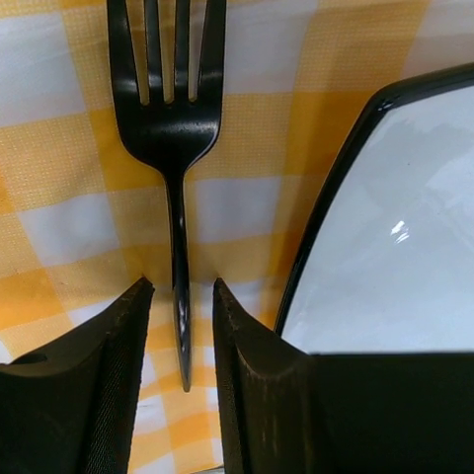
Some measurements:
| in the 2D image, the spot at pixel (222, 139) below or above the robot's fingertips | above |
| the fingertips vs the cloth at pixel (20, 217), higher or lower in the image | lower |
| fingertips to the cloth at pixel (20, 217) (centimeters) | 6.3 |
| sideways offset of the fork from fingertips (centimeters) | left 0.1 |
